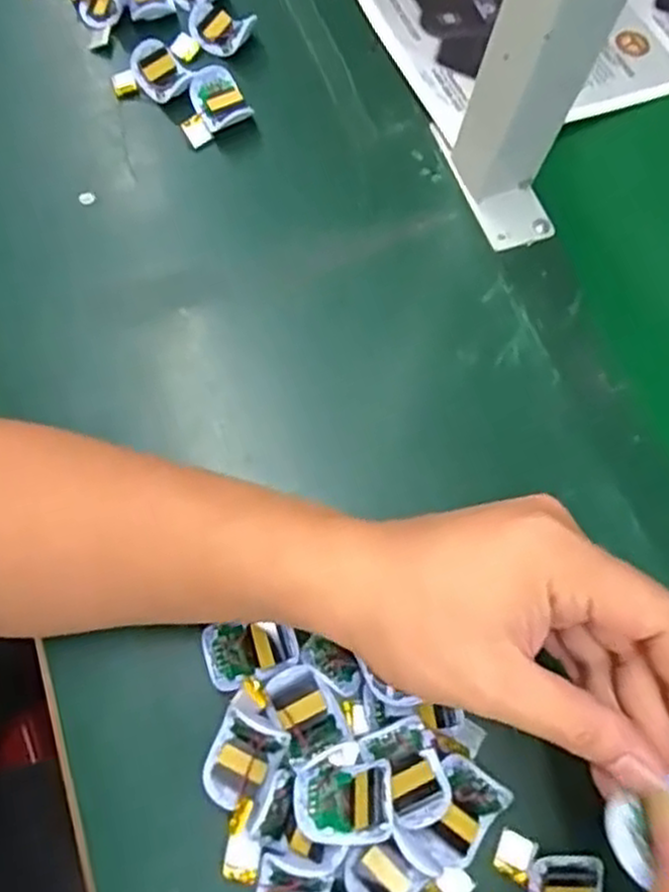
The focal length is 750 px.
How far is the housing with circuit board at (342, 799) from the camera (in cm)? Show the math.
Edge pixels: (293, 801), (390, 801)
Actual size ≈ 4.1 cm
Apparent size = 390 - 293 = 97 px
Distance from the camera = focal length · actual size / apparent size = 750 · 4.1 / 97 = 31.7 cm
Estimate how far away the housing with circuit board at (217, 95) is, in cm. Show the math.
Edge pixels: (199, 69), (232, 127)
Actual size ≈ 4.1 cm
Apparent size = √((232 - 199)² + (127 - 69)²) = 67 px
Distance from the camera = focal length · actual size / apparent size = 750 · 4.1 / 67 = 45.9 cm
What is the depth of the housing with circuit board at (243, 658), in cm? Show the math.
Edge pixels: (202, 654), (298, 654)
Actual size ≈ 4.4 cm
Apparent size = 298 - 202 = 96 px
Distance from the camera = focal length · actual size / apparent size = 750 · 4.4 / 96 = 34.4 cm
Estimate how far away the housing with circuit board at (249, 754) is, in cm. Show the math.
Edge pixels: (258, 728), (221, 810)
Actual size ≈ 3.9 cm
Apparent size = √((258 - 221)² + (810 - 728)²) = 90 px
Distance from the camera = focal length · actual size / apparent size = 750 · 3.9 / 90 = 32.5 cm
